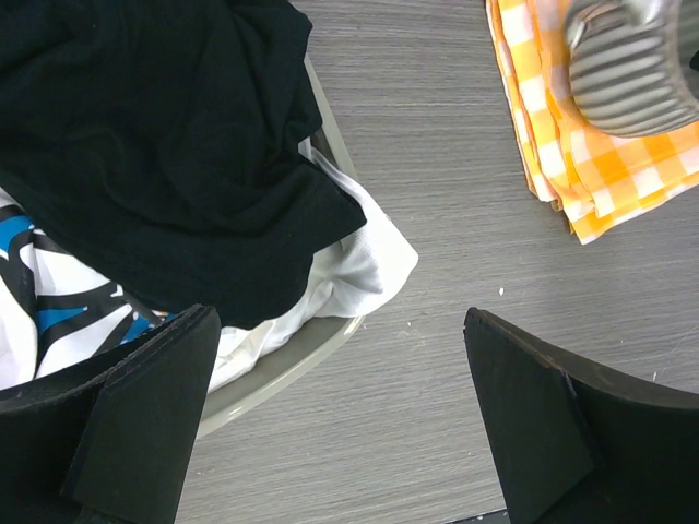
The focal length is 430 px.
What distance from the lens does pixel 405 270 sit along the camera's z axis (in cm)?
23.6

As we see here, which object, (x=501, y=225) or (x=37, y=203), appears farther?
(x=501, y=225)

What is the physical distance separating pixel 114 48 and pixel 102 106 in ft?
0.088

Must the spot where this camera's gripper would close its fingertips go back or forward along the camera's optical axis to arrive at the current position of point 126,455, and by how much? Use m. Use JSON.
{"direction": "back", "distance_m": 0.062}

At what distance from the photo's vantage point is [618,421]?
6.7 centimetres

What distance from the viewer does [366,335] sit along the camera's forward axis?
312mm

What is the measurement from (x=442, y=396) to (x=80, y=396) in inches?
11.75

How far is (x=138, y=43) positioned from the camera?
0.628ft

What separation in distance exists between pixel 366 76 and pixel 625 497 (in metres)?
0.279

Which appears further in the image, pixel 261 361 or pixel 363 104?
pixel 363 104

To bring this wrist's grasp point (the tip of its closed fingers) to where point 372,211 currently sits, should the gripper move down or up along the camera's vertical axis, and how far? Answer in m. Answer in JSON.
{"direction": "up", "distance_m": 0.046}

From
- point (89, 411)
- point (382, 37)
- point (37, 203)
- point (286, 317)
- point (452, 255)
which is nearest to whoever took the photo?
point (89, 411)

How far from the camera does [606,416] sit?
0.070 meters

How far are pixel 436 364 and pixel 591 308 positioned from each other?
0.484 ft

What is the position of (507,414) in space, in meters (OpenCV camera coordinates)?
(0.041, 0.040, 0.112)

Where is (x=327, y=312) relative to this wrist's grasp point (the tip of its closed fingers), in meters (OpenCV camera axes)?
(-0.011, 0.011, 0.108)

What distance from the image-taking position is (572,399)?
8.1 centimetres

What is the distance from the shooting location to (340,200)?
20.2cm

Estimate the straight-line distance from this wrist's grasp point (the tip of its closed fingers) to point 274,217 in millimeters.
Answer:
56

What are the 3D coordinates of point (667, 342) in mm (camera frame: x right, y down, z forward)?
(291, 71, 388)

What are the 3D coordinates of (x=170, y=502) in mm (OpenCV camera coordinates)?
(-47, 62, 110)

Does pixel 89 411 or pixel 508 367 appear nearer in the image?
pixel 89 411

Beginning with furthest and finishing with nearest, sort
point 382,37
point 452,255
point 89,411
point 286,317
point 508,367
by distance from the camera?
point 452,255
point 382,37
point 286,317
point 508,367
point 89,411

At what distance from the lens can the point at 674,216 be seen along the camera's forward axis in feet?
1.222

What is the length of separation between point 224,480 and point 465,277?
22.8cm

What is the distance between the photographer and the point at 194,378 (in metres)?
0.127

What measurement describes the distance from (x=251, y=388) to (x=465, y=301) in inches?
6.90
